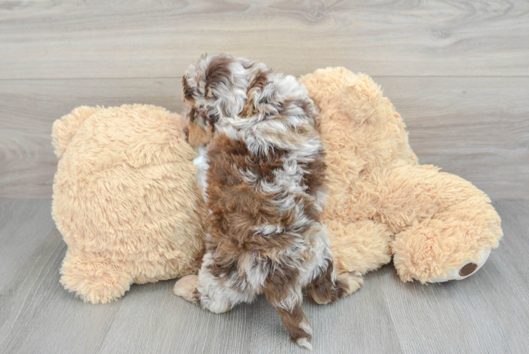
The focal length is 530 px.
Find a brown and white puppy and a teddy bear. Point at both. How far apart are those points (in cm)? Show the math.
Brown and white puppy: at (260, 192), depth ≈ 52.4 cm
Teddy bear: at (165, 200), depth ≈ 58.7 cm
Gap across the image ≈ 10.6 cm
Depth gap = 58.7 - 52.4 = 6.3 cm
Total distance = sqrt(gap across the image^2 + depth gap^2) = sqrt(10.6^2 + 6.3^2) = 12.3 cm
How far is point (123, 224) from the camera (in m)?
0.581
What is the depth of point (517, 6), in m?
0.645
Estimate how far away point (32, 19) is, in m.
0.669
